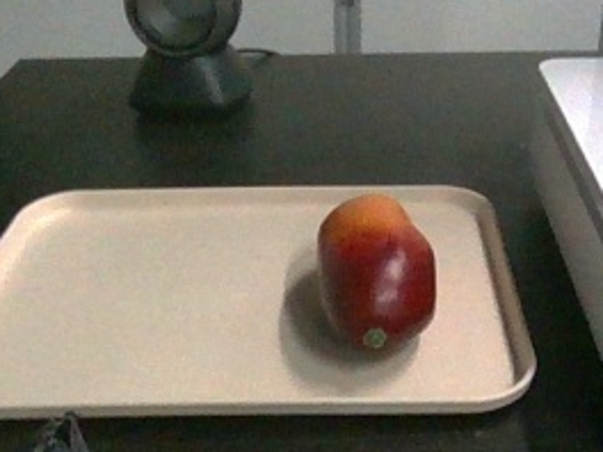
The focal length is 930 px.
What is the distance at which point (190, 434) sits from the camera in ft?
1.383

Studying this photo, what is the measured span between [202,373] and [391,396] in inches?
3.74

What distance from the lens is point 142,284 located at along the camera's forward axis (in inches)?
20.98

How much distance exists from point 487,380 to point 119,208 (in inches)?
11.28

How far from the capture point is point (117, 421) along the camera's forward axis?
0.432m

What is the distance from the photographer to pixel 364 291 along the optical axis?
1.417 feet

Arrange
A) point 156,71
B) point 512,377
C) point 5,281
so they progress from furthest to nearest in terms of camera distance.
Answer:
point 156,71 > point 5,281 > point 512,377

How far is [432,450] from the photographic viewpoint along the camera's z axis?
0.401m

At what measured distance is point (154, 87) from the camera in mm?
755

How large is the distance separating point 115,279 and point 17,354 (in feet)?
0.262

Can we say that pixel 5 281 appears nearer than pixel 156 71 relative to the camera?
Yes

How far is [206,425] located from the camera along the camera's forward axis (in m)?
0.425

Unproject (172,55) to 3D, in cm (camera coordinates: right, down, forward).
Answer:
(-10.1, -13.5, 74.6)

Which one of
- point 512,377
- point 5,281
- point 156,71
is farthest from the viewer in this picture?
point 156,71

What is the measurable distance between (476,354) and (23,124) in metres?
0.458

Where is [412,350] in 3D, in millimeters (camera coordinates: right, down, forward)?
(56, 63, 460)

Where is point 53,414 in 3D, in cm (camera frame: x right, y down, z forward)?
(-11.3, 8.7, 43.2)

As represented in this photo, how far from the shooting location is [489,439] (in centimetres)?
40.3

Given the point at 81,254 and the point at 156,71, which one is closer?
the point at 81,254

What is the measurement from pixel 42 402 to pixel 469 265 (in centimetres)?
24.2

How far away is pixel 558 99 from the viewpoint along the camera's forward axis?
1.716ft

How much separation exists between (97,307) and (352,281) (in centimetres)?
15.7
